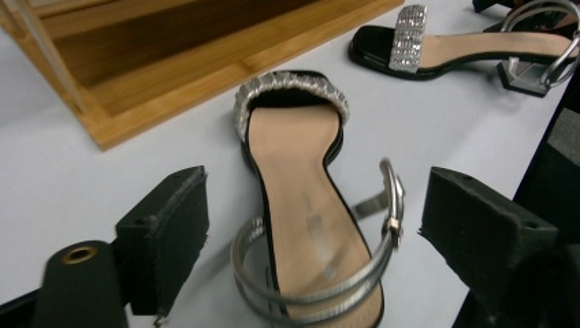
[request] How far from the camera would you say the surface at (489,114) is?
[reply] 13 in
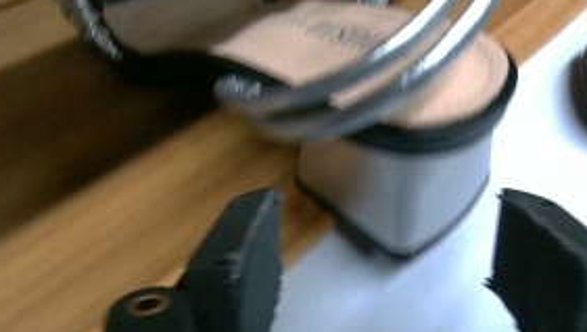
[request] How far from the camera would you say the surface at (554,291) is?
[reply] 3 in
